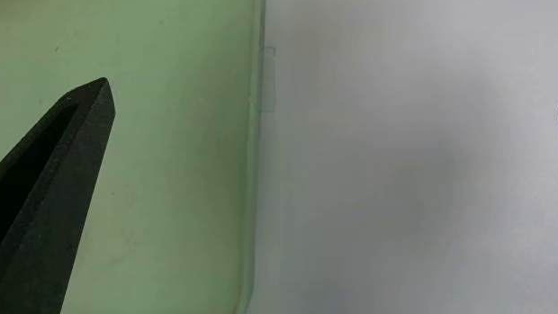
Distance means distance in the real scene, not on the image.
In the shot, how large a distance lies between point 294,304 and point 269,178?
5.4 centimetres

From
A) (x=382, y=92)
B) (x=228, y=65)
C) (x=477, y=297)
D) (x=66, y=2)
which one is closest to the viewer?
(x=477, y=297)

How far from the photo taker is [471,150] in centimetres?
23.4

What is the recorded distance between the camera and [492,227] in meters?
0.23

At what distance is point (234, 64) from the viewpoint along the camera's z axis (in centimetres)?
26.9

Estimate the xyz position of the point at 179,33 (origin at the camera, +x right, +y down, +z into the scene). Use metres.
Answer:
(-0.048, -0.060, 0.280)

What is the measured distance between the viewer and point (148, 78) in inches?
11.09

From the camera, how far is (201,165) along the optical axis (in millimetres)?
267

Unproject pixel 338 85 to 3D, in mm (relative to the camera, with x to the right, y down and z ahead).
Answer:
(26, -31, 255)

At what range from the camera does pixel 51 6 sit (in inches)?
12.01

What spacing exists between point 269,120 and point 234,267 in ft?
0.22

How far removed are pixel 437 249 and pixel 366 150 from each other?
49 millimetres

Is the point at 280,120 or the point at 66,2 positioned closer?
the point at 280,120

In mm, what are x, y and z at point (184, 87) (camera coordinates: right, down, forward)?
(-45, -33, 275)

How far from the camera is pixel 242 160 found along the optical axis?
262 millimetres

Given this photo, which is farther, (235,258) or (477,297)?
(235,258)

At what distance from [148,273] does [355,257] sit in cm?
9.4

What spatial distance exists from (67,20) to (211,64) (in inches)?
3.46

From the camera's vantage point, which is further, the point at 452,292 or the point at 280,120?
the point at 280,120

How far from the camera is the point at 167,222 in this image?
268 mm

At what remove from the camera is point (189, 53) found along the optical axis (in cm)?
27.7

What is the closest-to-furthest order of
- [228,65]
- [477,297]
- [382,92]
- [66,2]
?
[477,297] < [382,92] < [228,65] < [66,2]

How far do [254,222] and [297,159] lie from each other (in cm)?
3.3
